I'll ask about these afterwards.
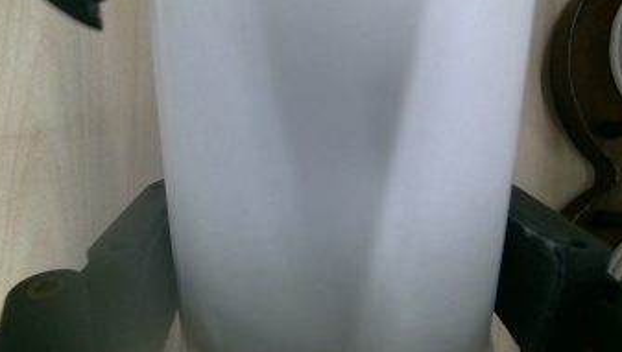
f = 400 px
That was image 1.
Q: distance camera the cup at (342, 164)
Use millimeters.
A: About 52 millimeters from the camera.
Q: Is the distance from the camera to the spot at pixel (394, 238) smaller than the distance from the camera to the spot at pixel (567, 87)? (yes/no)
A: yes
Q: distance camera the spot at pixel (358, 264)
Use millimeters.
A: Its depth is about 55 millimeters.
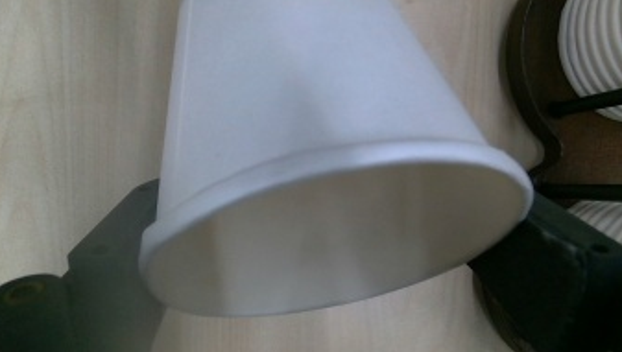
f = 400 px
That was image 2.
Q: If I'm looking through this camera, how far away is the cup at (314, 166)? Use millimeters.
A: It's roughly 46 millimeters from the lens.
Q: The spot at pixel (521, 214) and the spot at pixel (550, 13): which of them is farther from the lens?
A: The spot at pixel (550, 13) is the farther one.
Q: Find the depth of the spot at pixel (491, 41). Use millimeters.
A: I'd estimate 197 millimeters.
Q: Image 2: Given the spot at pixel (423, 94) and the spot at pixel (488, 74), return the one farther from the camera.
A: The farther one is the spot at pixel (488, 74).
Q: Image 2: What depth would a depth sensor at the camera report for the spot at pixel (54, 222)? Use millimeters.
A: It's roughly 160 millimeters from the lens.
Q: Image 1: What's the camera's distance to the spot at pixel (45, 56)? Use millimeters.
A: Maybe 156 millimeters.
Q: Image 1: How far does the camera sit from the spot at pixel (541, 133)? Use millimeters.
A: It's roughly 182 millimeters from the lens.
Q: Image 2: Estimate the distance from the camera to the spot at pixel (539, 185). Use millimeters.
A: Close to 187 millimeters.
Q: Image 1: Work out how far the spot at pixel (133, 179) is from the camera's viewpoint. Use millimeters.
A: I'd estimate 159 millimeters.
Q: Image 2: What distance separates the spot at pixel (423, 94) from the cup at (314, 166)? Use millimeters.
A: It's about 25 millimeters.
